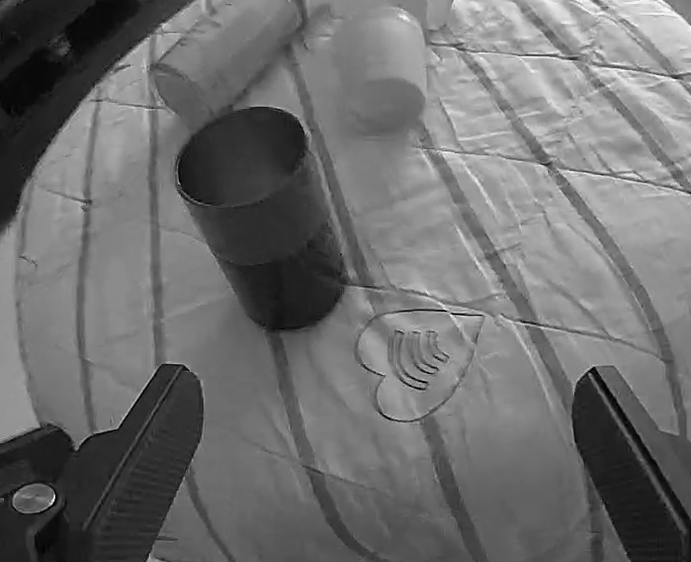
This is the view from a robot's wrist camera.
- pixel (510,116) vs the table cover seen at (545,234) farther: pixel (510,116)
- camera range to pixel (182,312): 369 mm
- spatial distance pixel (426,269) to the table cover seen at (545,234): 71 mm
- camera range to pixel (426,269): 339 mm
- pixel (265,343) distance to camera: 341 mm
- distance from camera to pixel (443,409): 292 mm
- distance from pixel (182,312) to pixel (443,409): 172 mm
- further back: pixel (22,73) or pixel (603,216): pixel (22,73)
